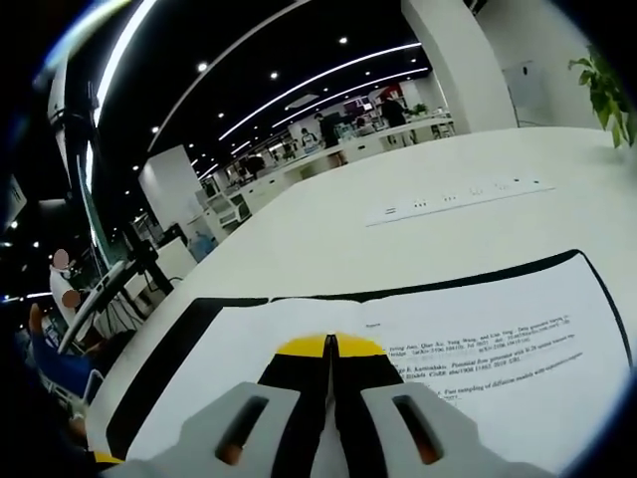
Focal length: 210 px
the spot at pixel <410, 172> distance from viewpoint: 41.2 cm
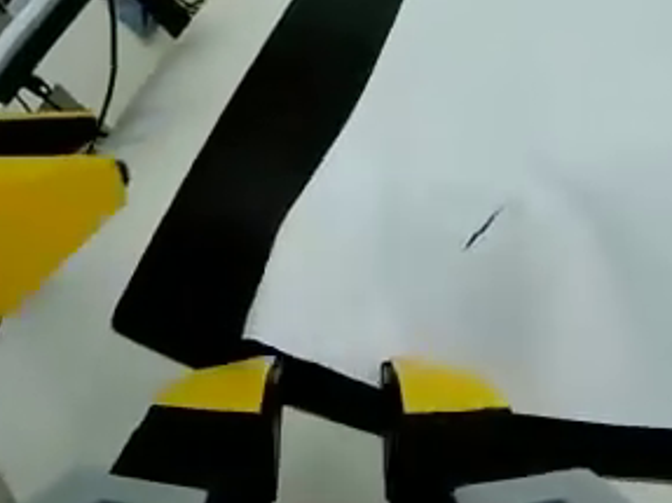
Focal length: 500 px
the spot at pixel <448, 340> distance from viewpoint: 12.7 cm
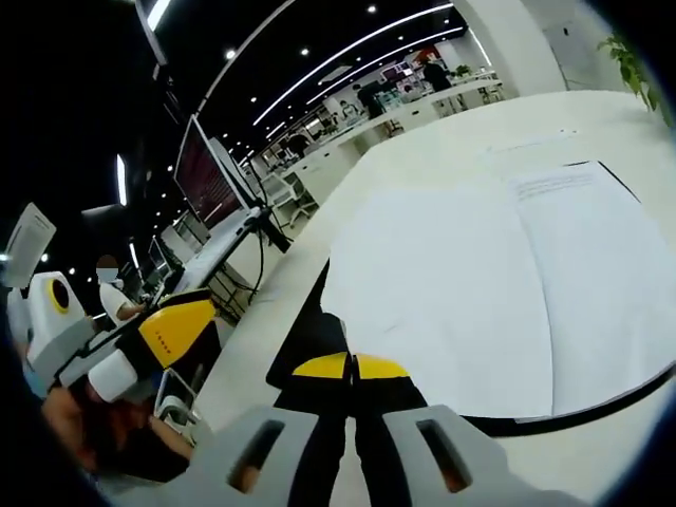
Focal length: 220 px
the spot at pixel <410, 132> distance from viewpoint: 82.7 cm
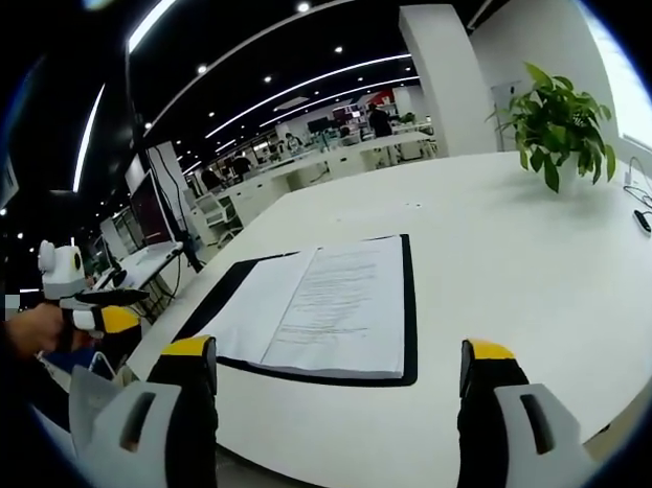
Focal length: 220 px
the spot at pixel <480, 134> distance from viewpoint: 199.6 cm
